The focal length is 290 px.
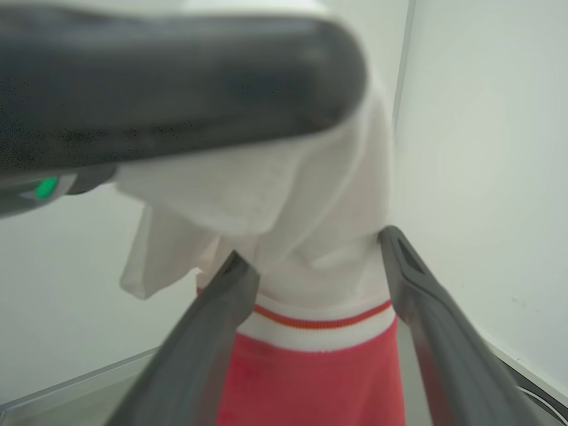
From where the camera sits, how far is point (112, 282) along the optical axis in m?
0.573

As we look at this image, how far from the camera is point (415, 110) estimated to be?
675 millimetres

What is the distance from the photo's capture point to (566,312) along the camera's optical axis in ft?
1.495

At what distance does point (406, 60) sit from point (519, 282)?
0.552 m

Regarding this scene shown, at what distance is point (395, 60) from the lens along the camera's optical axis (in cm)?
68.7

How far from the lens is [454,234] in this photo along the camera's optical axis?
2.082 feet

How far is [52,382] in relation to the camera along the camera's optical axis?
0.589 m

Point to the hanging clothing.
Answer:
[313,355]

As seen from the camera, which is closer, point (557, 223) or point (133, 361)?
point (557, 223)

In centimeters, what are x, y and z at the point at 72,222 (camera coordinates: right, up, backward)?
(-34.7, -1.6, -50.9)

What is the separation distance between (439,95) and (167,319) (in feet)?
2.523

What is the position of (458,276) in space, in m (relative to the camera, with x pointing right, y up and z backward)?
(0.404, -0.148, -0.642)

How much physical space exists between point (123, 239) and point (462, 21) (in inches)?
30.14

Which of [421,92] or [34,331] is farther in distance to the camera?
[421,92]

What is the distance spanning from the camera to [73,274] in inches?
21.21

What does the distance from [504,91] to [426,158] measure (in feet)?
0.693

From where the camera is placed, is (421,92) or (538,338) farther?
(421,92)

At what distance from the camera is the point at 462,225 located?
2.010 ft
